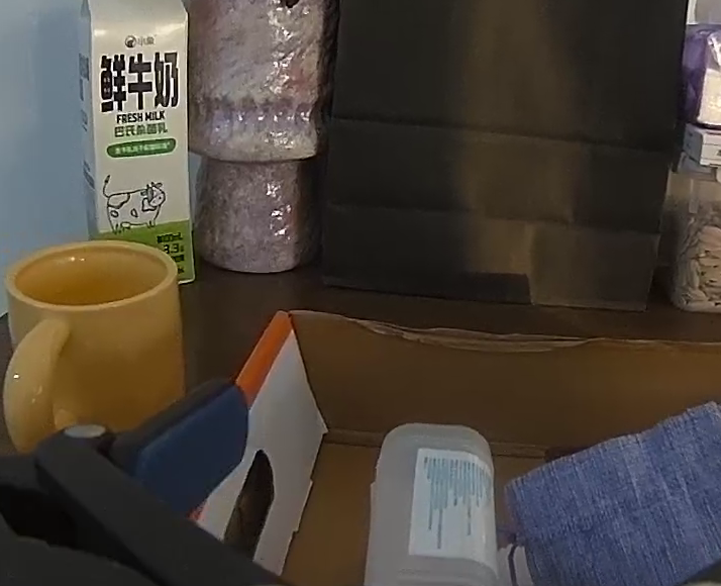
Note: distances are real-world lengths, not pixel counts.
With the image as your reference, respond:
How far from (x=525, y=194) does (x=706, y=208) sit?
141mm

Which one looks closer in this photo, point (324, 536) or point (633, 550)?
point (633, 550)

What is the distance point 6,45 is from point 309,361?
53.8 centimetres

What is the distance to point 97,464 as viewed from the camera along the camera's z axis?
92 mm

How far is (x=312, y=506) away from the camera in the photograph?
13.28 inches

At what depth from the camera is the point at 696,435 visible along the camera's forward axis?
24.8 centimetres

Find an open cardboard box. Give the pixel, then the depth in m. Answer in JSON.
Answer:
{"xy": [597, 365], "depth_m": 0.353}

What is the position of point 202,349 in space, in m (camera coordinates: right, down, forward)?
(-0.103, 0.037, 0.483)

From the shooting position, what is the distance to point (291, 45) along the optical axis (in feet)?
1.752

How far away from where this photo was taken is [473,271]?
57.5cm

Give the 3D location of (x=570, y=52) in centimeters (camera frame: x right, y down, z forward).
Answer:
(14.9, -17.4, 51.0)

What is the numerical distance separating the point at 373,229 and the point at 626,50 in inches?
9.20

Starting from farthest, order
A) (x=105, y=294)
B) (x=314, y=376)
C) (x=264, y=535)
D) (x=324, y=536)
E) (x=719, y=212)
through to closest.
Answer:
(x=719, y=212) → (x=105, y=294) → (x=314, y=376) → (x=324, y=536) → (x=264, y=535)

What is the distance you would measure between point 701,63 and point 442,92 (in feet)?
0.624

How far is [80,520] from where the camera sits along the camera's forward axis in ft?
0.276

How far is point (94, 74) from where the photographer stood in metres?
0.487

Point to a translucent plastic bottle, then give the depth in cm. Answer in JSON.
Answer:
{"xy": [433, 506], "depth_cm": 24.1}

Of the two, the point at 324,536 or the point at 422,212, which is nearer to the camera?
the point at 324,536

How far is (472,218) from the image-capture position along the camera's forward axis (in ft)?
1.850
